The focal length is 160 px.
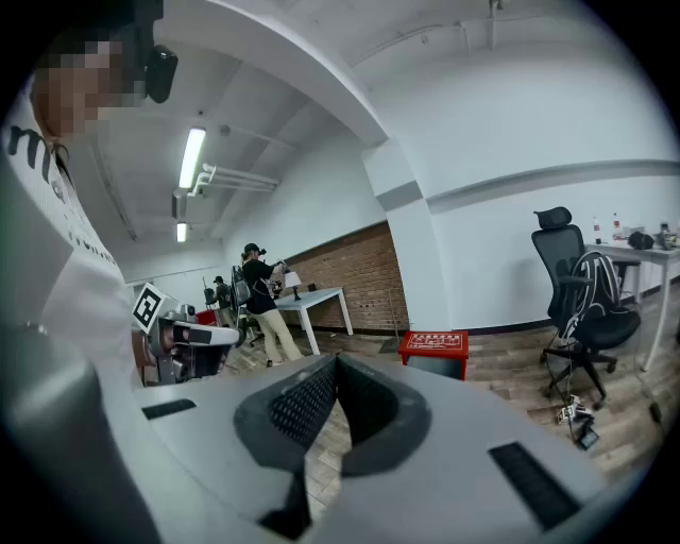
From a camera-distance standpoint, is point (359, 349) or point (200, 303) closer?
point (359, 349)

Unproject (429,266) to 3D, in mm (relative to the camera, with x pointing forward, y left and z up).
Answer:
(1408, -860, 81)

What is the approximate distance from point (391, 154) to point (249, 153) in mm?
2204

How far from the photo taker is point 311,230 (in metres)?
2.252

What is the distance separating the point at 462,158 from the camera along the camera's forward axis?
1042mm

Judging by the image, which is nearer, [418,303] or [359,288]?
[418,303]

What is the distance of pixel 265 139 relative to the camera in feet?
5.693

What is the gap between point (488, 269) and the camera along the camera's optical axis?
1.213 metres

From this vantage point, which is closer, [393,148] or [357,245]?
[393,148]

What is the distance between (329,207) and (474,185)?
1630mm

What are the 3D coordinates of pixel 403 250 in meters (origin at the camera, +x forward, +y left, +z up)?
(1.535, -0.640, 0.245)

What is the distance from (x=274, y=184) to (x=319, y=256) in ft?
5.259

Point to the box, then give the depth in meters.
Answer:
(435, 352), 0.685 meters

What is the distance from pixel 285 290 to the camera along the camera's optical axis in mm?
3044

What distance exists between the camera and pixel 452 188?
3.833 feet

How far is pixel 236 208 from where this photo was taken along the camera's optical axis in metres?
3.298

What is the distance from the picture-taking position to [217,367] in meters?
0.221

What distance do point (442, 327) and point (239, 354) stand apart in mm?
2924
